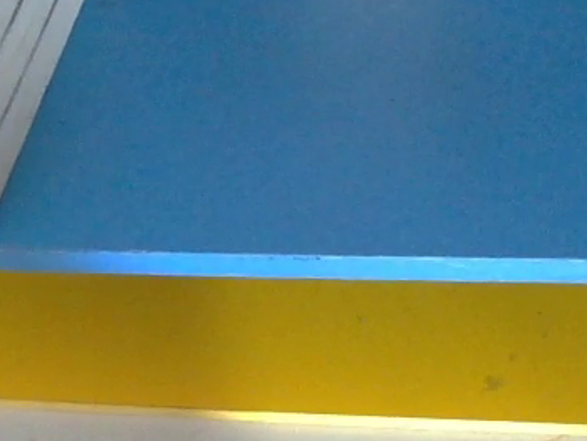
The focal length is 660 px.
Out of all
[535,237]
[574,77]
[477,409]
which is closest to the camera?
[535,237]

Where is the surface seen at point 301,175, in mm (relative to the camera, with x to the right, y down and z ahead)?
(2, -13, 184)

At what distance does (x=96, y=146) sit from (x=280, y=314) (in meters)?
0.140

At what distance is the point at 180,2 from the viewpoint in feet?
0.771

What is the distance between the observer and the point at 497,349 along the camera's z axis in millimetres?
291

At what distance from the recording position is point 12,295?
12.92 inches

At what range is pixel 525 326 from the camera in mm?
296

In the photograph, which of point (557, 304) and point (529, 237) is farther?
point (557, 304)

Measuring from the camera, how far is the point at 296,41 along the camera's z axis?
0.217 m

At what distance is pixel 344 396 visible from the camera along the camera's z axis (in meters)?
0.287

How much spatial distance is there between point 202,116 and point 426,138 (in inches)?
2.69

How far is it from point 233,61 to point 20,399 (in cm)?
18.8

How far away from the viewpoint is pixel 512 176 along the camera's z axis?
17.4 cm

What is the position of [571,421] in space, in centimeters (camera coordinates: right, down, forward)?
(11.4, 8.2, 27.3)

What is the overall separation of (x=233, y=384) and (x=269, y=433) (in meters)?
0.026

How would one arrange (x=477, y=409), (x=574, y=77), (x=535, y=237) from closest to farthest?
(x=535, y=237), (x=574, y=77), (x=477, y=409)

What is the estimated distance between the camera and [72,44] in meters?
0.227

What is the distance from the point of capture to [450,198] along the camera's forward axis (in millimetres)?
174

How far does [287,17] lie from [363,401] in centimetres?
16.2

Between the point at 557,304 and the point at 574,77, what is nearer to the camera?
the point at 574,77

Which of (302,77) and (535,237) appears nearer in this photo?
(535,237)

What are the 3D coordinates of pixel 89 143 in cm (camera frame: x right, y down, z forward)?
(-6.2, -2.4, 20.0)
